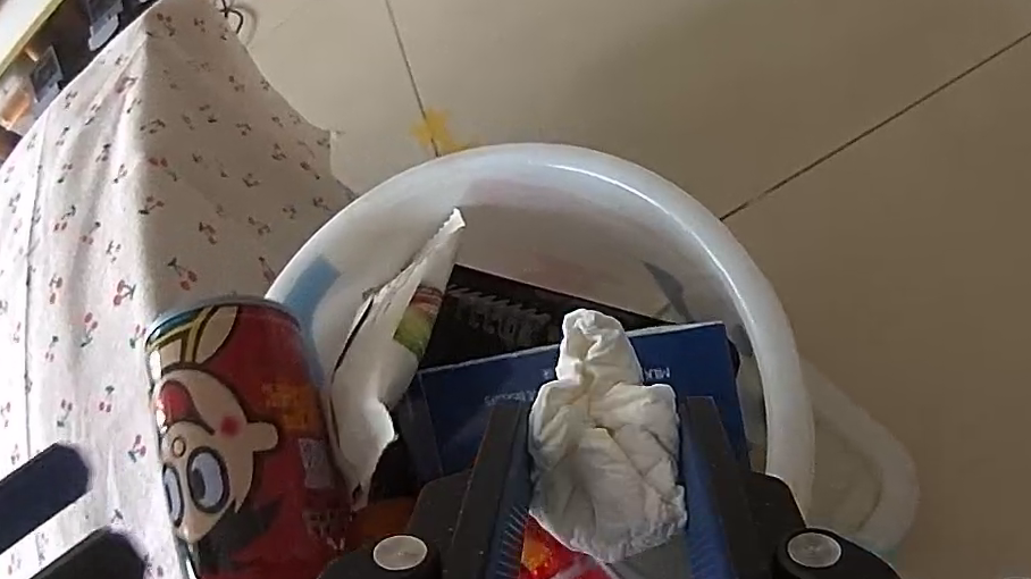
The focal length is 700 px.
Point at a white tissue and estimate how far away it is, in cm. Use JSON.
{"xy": [600, 429], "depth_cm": 11.5}
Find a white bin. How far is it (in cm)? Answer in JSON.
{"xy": [569, 219], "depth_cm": 22.9}
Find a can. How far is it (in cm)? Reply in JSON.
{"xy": [259, 502], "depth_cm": 15.1}
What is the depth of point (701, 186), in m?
0.54
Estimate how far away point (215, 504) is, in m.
0.15
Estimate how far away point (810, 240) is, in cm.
49.4
